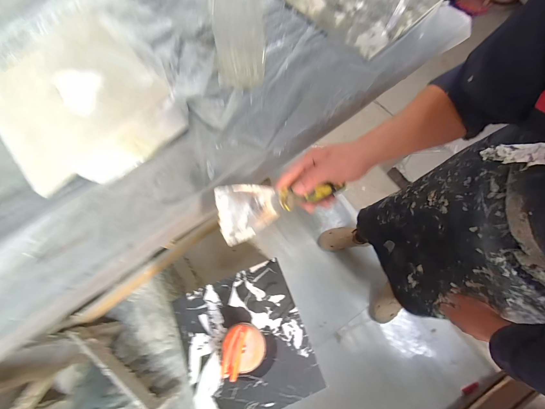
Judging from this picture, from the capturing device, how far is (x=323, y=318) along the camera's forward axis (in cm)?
114.6

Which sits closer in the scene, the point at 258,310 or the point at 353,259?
the point at 258,310

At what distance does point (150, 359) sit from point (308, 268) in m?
0.840

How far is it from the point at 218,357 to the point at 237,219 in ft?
1.700

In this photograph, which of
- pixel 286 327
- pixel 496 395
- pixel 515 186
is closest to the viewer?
pixel 515 186

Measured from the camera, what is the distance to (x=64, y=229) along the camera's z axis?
352mm

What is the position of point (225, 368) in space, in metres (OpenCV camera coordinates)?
(-0.117, 0.407, 0.591)

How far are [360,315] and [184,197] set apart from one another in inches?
42.96

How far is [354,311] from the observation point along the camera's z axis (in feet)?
3.764

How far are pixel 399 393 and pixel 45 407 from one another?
57.16 inches

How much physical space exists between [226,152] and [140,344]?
115.1 centimetres

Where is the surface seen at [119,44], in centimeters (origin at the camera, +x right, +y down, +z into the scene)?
(-22.4, -23.5, 34.9)

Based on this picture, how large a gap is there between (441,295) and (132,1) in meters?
1.048

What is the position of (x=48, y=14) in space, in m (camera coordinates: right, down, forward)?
(-0.456, -0.386, 0.485)

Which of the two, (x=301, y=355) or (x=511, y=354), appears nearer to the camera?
(x=511, y=354)

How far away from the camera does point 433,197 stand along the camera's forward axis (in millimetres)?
614

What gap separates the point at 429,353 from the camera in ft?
3.559

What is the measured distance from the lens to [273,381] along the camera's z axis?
62.0 centimetres

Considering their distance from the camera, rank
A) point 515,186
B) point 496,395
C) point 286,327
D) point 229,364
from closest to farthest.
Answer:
point 515,186 → point 229,364 → point 286,327 → point 496,395

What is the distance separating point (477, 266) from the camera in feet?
1.791

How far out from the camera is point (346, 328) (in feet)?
3.684

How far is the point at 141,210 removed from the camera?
0.358m

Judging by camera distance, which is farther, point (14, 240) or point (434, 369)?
point (434, 369)
